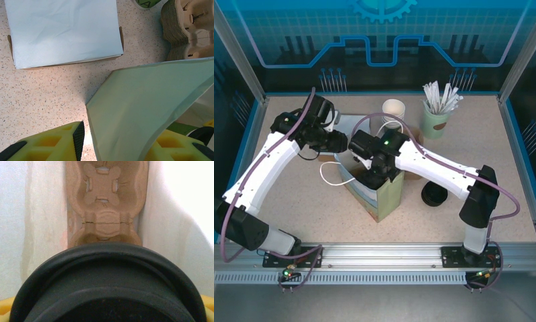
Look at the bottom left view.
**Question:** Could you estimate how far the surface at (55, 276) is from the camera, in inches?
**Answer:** Depth: 2.6in.

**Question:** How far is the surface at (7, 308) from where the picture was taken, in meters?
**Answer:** I'd say 0.069m.

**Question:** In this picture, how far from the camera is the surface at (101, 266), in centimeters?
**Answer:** That's 6.2cm.

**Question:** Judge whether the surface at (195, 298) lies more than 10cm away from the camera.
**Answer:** no

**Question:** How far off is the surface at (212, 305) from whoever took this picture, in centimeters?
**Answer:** I'd say 6.8cm.

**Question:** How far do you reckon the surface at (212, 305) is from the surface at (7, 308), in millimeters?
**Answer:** approx 101mm

